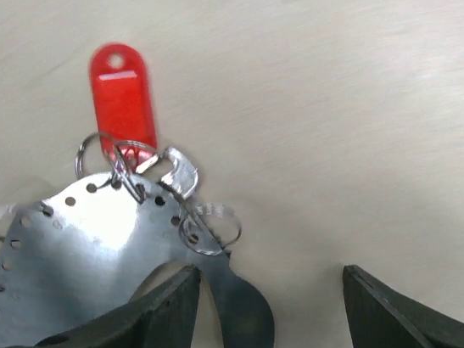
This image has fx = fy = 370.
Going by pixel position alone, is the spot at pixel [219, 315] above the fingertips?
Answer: No
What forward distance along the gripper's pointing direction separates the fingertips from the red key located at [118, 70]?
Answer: 0.052 m
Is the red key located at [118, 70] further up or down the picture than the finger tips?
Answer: Up
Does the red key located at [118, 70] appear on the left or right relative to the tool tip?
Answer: Left
